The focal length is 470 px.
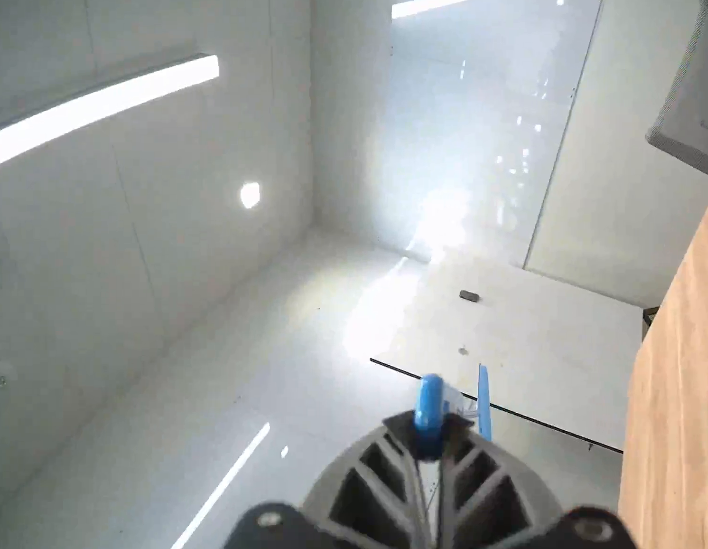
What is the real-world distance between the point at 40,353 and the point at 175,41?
5.281ft

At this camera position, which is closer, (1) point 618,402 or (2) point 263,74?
(1) point 618,402

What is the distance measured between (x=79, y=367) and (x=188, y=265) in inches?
33.33

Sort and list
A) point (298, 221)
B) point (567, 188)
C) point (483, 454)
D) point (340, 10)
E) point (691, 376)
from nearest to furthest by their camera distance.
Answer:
point (483, 454), point (691, 376), point (567, 188), point (340, 10), point (298, 221)

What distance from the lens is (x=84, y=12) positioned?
1.804 metres

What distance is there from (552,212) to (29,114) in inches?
111.50

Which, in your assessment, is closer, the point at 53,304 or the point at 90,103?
the point at 90,103

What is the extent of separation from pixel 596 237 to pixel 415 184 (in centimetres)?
133.5

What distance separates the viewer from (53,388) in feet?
7.454

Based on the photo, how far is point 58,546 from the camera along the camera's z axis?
200.8 centimetres

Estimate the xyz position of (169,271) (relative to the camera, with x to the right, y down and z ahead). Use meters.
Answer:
(-1.077, -0.023, 2.774)

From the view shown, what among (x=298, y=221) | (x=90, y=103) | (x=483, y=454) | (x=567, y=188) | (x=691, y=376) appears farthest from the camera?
(x=298, y=221)

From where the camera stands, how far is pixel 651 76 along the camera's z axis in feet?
7.454

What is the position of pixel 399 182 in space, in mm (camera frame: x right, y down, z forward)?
(326, -701, 3455)

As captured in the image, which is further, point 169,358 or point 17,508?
point 169,358

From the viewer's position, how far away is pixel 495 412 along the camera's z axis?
2.485 meters

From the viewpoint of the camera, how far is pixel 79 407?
2448 millimetres

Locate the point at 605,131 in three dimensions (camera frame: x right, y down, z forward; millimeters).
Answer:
(1474, -875, 2546)

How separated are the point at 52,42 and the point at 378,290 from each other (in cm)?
237.1

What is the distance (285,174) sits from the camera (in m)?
3.501

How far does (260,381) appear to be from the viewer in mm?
2757

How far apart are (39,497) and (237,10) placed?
2758mm

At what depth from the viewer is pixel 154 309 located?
2.753 m
